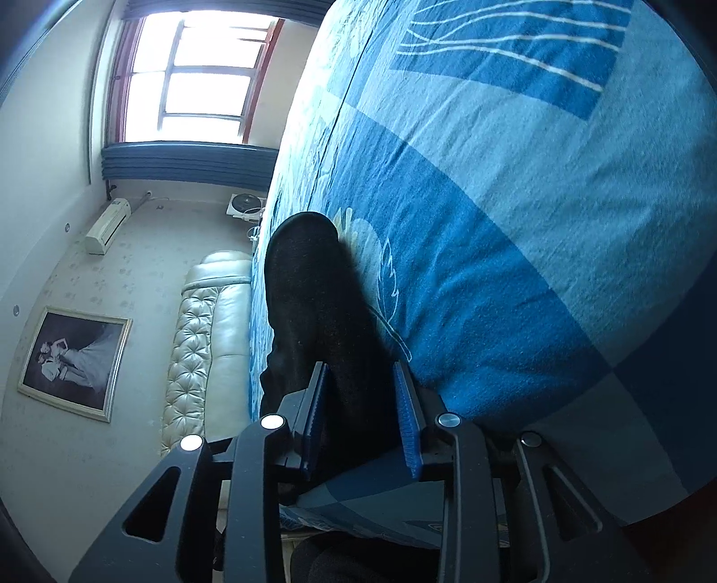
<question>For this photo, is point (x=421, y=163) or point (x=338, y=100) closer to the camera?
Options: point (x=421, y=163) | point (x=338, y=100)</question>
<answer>point (x=421, y=163)</answer>
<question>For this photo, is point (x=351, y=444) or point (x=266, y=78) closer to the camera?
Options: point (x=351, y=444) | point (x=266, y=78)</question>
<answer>point (x=351, y=444)</answer>
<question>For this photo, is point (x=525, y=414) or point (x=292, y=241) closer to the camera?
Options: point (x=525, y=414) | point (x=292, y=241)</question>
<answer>point (x=525, y=414)</answer>
